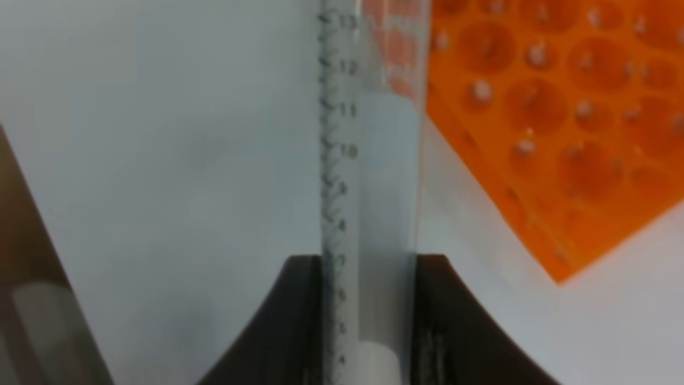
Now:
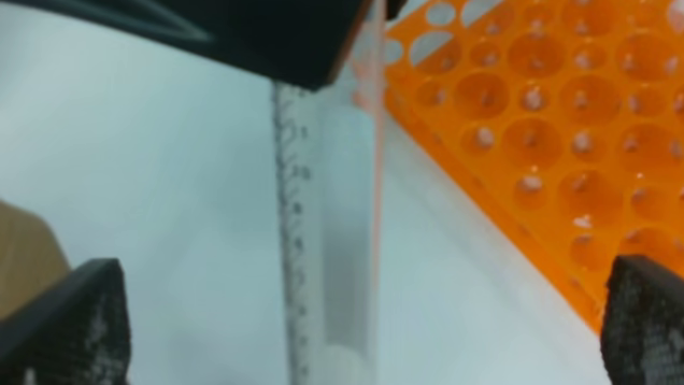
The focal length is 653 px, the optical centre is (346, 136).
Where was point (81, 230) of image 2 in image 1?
[19, 99]
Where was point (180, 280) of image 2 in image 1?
[118, 158]
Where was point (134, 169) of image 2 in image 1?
[80, 42]
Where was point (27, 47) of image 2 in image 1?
out of view
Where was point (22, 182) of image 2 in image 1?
out of view
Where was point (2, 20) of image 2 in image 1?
out of view
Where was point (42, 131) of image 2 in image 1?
out of view
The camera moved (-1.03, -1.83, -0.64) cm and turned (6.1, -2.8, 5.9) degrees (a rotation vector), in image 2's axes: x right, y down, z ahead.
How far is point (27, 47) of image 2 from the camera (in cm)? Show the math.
Same point in image 1: out of view, so can't triangulate
Depth: about 48.3 cm
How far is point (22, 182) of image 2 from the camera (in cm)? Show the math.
Same point in image 1: out of view, so can't triangulate
Depth: about 43.4 cm
